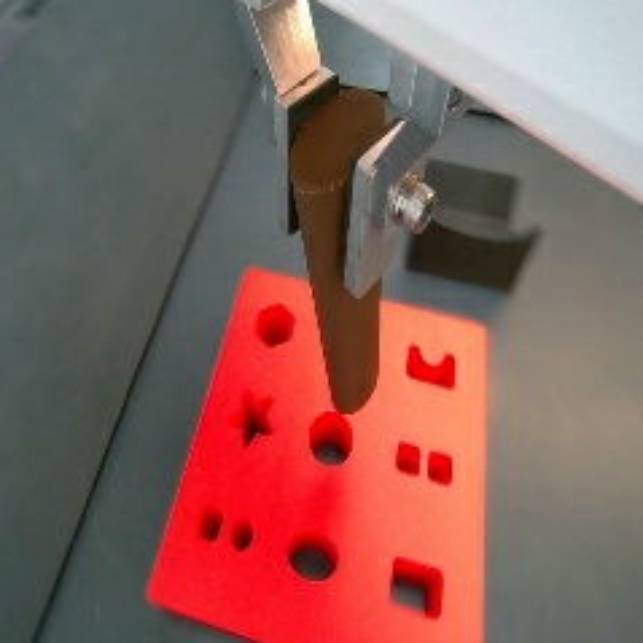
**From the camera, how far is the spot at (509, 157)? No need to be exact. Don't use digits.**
fifty-six centimetres

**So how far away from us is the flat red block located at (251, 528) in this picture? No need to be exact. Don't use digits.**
thirty-two centimetres

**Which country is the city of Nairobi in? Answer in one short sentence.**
Nairobi is in Kenya.

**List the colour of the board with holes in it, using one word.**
Red

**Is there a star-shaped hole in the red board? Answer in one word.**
Yes

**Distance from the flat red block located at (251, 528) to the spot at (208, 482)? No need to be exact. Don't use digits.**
four centimetres

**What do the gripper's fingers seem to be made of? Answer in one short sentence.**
They seem to be made of metal.

